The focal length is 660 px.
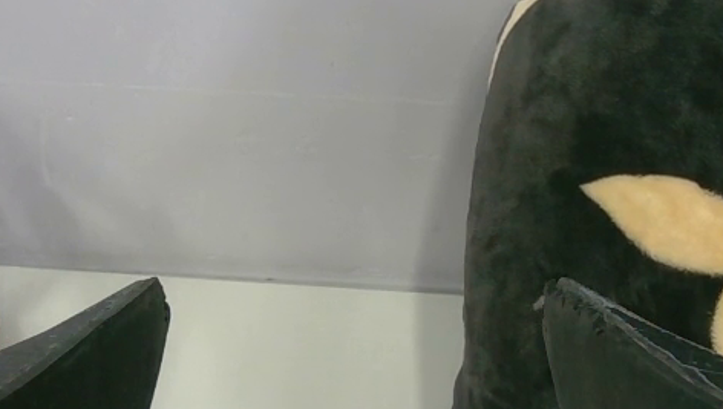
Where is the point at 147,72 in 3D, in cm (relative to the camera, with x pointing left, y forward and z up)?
(19.6, 60.9, 12.1)

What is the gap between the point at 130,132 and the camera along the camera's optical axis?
65.1 cm

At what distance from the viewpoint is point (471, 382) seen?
1.400 ft

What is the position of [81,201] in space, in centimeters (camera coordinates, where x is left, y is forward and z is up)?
(30.2, 71.3, 0.3)

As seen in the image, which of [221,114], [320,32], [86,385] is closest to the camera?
[86,385]

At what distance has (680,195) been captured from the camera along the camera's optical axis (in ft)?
1.034

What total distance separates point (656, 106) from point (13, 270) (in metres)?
0.705

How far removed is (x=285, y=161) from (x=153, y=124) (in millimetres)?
132

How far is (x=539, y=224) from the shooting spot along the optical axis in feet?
1.229

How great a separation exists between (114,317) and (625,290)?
273 mm

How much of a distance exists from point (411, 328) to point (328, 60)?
300 millimetres

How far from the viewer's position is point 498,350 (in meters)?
0.389

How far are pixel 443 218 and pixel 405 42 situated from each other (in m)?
0.208

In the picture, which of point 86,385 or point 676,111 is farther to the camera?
point 676,111

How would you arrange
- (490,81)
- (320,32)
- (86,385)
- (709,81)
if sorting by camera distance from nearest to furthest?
(86,385) → (709,81) → (490,81) → (320,32)

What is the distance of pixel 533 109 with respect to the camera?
1.302 feet

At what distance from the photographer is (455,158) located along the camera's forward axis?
0.656 metres

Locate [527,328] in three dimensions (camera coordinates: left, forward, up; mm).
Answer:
(-93, 368, -69)

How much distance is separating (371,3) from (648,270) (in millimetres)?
338

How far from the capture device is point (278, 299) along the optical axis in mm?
737

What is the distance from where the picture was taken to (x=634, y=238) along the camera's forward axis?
1.068 feet

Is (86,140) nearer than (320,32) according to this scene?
No

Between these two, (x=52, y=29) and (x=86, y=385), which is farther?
(x=52, y=29)
